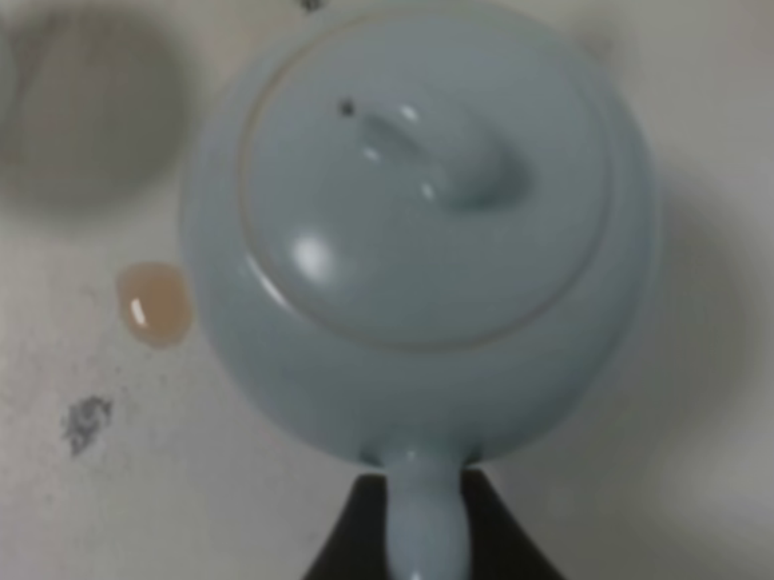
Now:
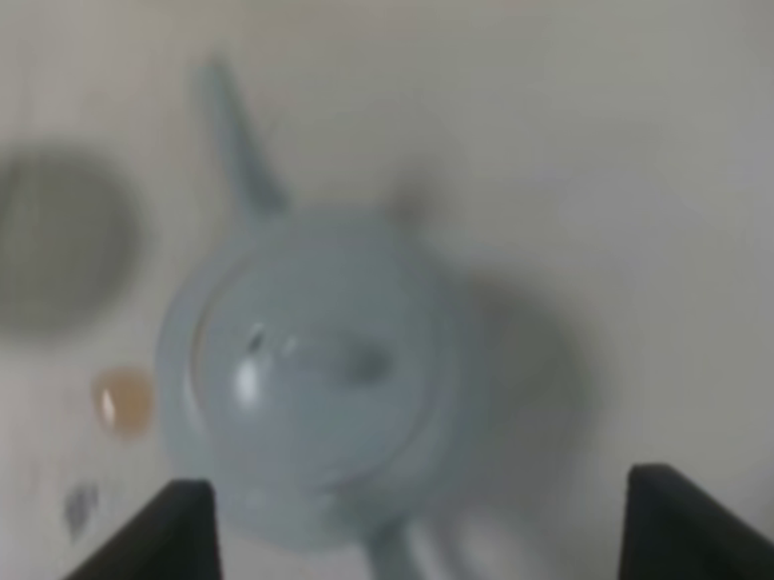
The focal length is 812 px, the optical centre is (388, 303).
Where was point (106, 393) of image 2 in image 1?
[134, 298]
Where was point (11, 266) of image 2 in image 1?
[35, 133]
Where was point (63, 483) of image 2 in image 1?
[75, 393]
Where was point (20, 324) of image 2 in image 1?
[41, 202]
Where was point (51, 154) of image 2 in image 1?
[93, 4]
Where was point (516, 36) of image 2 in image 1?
out of view
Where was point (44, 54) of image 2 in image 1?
out of view
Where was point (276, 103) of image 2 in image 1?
out of view
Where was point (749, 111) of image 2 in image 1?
out of view
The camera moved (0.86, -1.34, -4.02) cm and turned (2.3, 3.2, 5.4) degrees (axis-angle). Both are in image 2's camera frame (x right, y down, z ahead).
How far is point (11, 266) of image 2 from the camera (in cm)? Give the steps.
In image 1: (35, 133)
Lens distortion: small
With the camera's turn undone = (35, 133) rotated by (-2.3, -3.2, -5.4) degrees = (-31, 199)
Parallax in y = 199 − 266 = -67 px
Pixels from centre = 199 − 303 = -104 px
Depth = (focal length × move down − pixels from centre × move ahead) ÷ parallax = (812 × (-1.34) − (-104) × (-4.02)) ÷ (-67) = (-1088.08 − 418.08) ÷ (-67) = -1506.16 ÷ (-67) = 22.5 cm
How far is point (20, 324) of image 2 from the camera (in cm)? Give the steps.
In image 1: (41, 202)
Lens distortion: small
With the camera's turn undone = (41, 202) rotated by (-2.3, -3.2, -5.4) degrees = (-19, 269)
Parallax in y = 269 − 324 = -55 px
Pixels from centre = 269 − 303 = -34 px
Depth = (focal length × move down − pixels from centre × move ahead) ÷ parallax = (812 × (-1.34) − (-34) × (-4.02)) ÷ (-55) = (-1088.08 − 136.68) ÷ (-55) = -1224.76 ÷ (-55) = 22.3 cm
